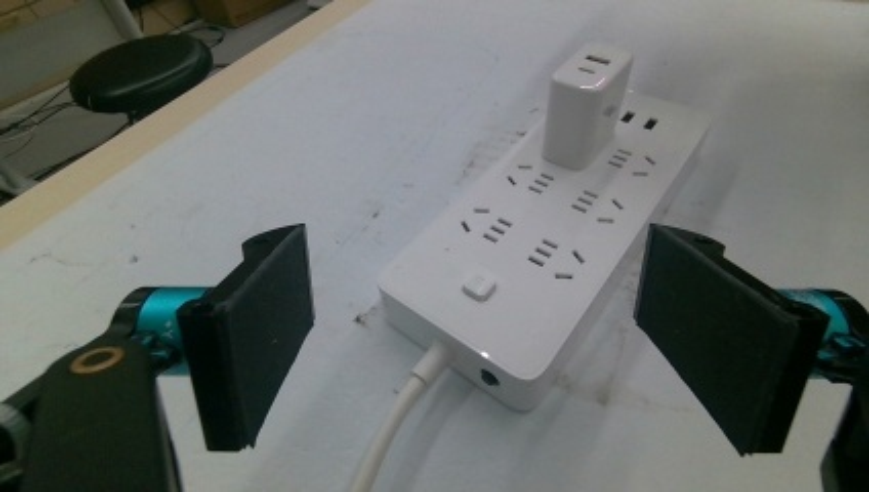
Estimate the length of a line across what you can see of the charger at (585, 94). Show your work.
Real span ≈ 6.2 cm
Edges: (568, 166), (597, 47)
Apparent span = √((597 − 568)² + (166 − 47)²) = 122 px
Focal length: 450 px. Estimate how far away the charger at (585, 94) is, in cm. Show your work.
Distance from the camera = focal length × real span ÷ apparent span = 450 × 6.2 ÷ 122 = 22.9 cm
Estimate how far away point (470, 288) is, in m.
0.19
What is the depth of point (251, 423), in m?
0.08
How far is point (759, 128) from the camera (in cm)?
30.3
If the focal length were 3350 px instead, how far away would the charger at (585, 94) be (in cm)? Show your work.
Distance from the camera = focal length × real span ÷ apparent span = 3350 × 6.2 ÷ 122 = 170.2 cm
